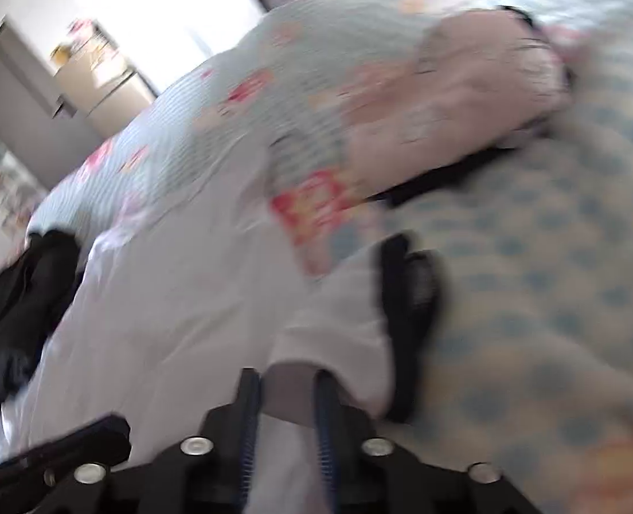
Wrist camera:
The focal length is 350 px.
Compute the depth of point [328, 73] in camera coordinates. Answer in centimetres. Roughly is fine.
52 centimeters
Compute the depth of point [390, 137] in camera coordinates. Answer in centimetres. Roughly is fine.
24 centimeters
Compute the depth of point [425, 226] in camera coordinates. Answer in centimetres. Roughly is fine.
21 centimeters
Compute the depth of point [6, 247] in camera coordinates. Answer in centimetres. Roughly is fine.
196 centimeters
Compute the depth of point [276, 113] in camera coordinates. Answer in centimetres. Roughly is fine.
52 centimeters
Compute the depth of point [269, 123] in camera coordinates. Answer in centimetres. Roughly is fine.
51 centimeters
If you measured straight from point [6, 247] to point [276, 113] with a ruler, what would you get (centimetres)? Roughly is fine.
274 centimeters
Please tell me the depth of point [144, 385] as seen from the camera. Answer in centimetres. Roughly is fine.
25 centimeters
